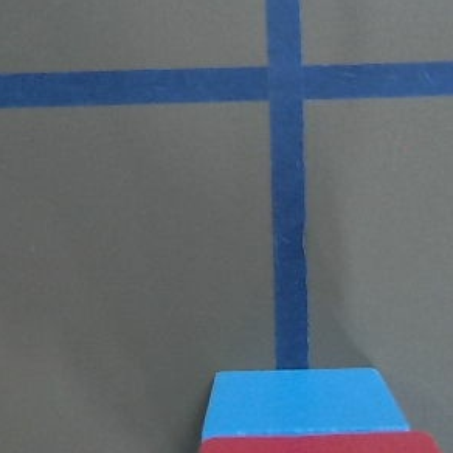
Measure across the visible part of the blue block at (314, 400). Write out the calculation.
Actual span ≈ 4.8 cm
Opposite edges: (208, 406), (393, 397)
Span in the image = √((393 − 208)² + (406 − 397)²) = 185 px
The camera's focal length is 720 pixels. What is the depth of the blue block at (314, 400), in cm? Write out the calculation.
Depth = focal length × actual span ÷ span in the image = 720 × 4.8 ÷ 185 = 18.7 cm
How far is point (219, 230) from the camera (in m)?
0.21
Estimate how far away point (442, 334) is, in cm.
21.5
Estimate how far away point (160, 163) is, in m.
0.21
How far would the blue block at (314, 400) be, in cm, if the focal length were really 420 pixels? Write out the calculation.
Depth = focal length × actual span ÷ span in the image = 420 × 4.8 ÷ 185 = 10.9 cm
